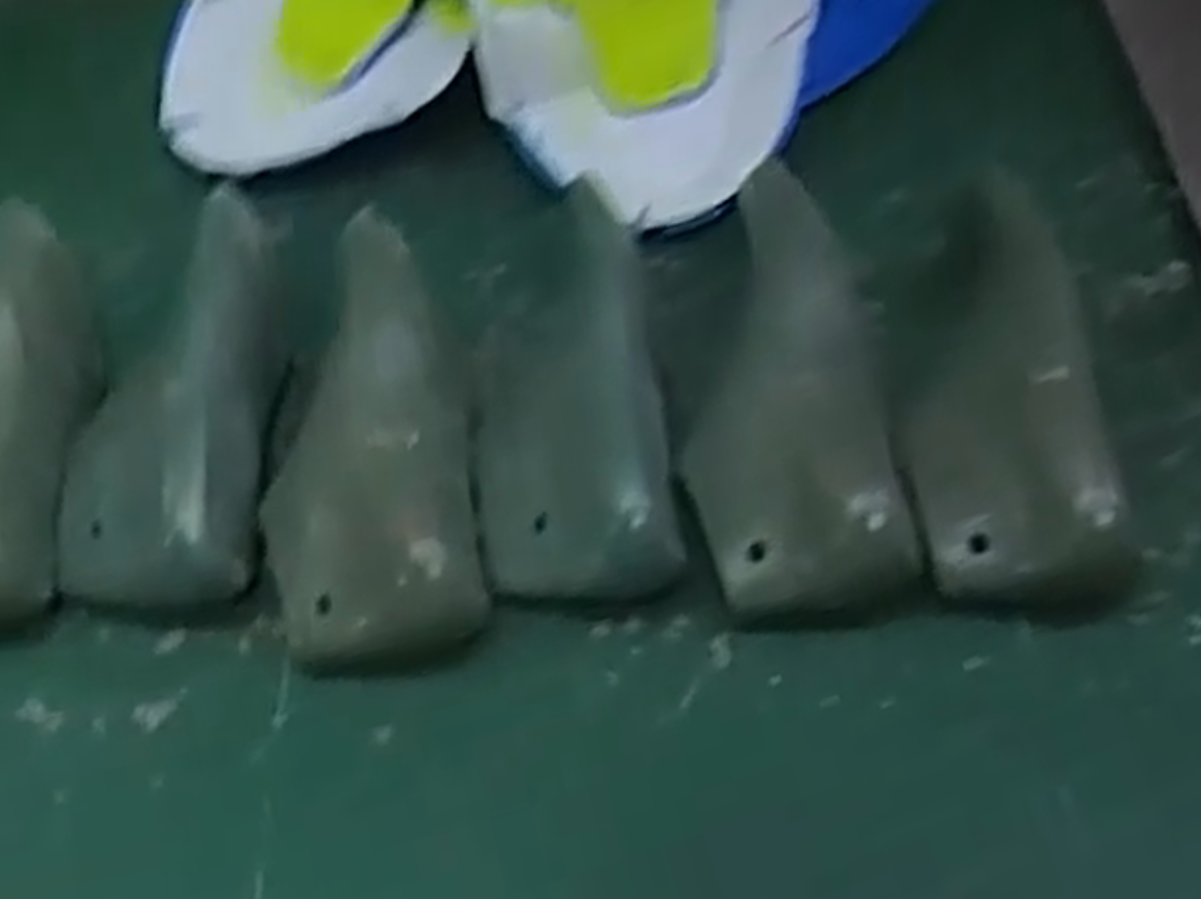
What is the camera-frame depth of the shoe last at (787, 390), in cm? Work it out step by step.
Opposite edges: (760, 167), (863, 605)
Physical size across the line of sight ≈ 19.9 cm
Apparent size = √((863 − 760)² + (605 − 167)²) = 450 px
Focal length ≈ 1520 px
Depth = focal length × physical size ÷ apparent size = 1520 × 19.9 ÷ 450 = 67.2 cm
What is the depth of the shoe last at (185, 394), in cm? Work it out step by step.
Opposite edges: (214, 189), (145, 608)
Physical size across the line of sight ≈ 19.4 cm
Apparent size = √((214 − 145)² + (608 − 189)²) = 425 px
Depth = focal length × physical size ÷ apparent size = 1520 × 19.4 ÷ 425 = 69.4 cm
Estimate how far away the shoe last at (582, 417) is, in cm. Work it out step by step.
Opposite edges: (574, 187), (638, 597)
Physical size across the line of sight ≈ 18.6 cm
Apparent size = √((638 − 574)² + (597 − 187)²) = 415 px
Depth = focal length × physical size ÷ apparent size = 1520 × 18.6 ÷ 415 = 68.1 cm
